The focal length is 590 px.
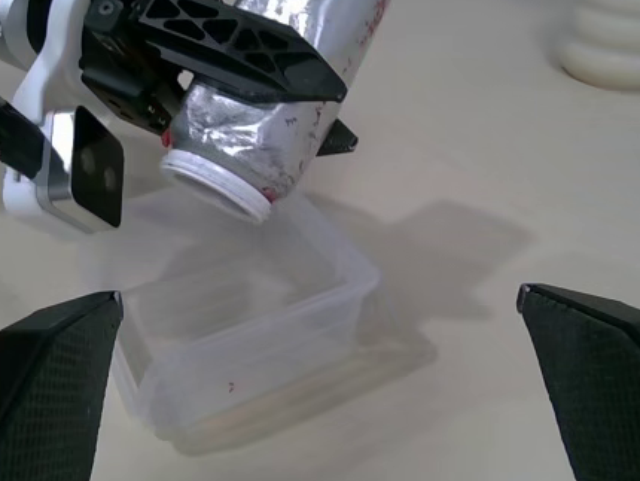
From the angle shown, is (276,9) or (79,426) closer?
(79,426)

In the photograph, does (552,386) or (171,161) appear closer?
(552,386)

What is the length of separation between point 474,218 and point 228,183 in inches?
8.05

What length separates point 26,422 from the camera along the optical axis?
0.203ft

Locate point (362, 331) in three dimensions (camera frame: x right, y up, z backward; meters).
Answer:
(0.020, -0.043, -0.283)

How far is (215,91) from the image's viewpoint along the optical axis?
202 mm

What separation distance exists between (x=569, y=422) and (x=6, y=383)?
0.079 m

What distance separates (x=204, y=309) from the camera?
0.287 meters

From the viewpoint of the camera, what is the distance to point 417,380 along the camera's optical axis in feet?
0.856

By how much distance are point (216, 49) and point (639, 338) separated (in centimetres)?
15.4

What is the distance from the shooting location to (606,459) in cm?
7.9

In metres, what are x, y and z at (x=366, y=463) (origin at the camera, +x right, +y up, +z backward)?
(0.018, -0.087, -0.228)

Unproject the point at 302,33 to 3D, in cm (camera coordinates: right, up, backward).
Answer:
(-0.7, 7.4, -21.0)

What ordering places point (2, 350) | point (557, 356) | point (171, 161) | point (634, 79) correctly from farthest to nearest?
point (634, 79) → point (171, 161) → point (557, 356) → point (2, 350)

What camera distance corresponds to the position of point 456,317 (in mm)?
291

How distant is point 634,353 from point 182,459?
19.3cm

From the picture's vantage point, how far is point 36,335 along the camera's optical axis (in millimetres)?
71

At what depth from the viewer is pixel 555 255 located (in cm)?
33.6

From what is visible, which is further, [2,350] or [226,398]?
[226,398]

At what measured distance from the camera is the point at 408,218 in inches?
14.03

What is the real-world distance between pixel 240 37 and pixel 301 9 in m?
0.033

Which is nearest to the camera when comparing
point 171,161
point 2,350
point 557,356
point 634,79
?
point 2,350
